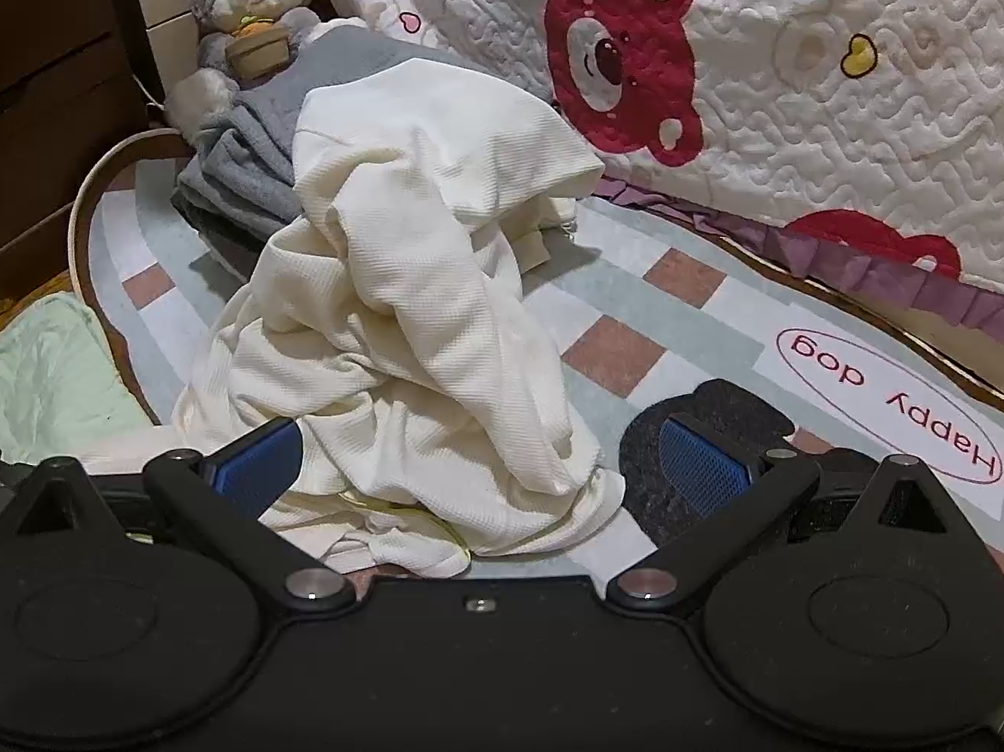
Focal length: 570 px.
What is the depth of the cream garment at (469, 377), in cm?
37.8
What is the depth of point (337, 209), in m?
0.318
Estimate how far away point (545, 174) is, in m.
0.470
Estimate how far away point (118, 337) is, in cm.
52.2
